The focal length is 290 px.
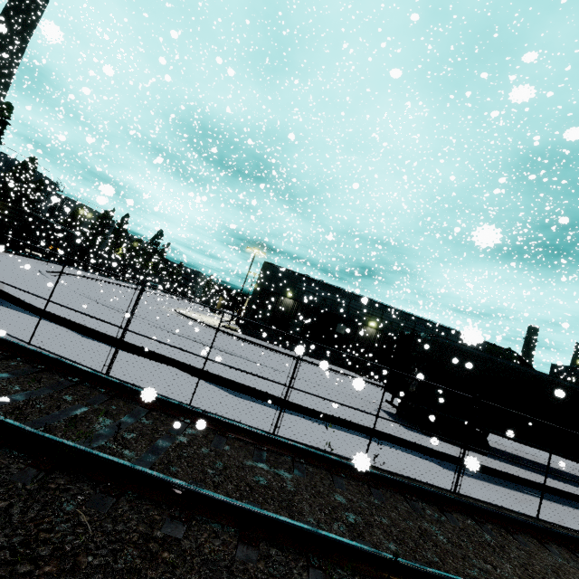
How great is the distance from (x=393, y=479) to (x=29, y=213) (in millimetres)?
42278

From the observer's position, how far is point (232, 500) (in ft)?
9.73

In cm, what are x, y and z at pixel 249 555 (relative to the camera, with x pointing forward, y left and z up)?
(262, 37, -241)

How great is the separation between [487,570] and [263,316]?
88.6 ft

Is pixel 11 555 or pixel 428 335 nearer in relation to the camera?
pixel 11 555

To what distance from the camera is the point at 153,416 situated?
475 cm

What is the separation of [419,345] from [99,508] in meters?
11.7

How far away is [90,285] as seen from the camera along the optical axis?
93.8 ft

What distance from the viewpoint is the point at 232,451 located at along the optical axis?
14.7 ft

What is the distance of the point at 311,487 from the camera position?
4.27 m

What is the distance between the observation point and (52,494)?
8.43ft

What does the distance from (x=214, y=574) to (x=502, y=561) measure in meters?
4.22

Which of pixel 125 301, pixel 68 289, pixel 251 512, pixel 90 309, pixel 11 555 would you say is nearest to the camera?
pixel 11 555

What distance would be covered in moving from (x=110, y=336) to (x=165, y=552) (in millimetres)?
8282

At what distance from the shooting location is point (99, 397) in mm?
4691

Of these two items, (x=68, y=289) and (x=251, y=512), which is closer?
(x=251, y=512)

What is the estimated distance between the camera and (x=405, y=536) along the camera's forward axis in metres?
3.83

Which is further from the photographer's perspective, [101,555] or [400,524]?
[400,524]

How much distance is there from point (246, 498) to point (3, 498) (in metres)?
2.29

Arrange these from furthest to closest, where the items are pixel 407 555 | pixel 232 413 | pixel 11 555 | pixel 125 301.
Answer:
pixel 125 301 → pixel 232 413 → pixel 407 555 → pixel 11 555

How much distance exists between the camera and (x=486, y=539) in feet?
14.8

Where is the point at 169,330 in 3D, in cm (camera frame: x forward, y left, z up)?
(1432, 593, -204)

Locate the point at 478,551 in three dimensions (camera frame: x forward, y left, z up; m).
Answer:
(4.09, -2.66, -3.70)
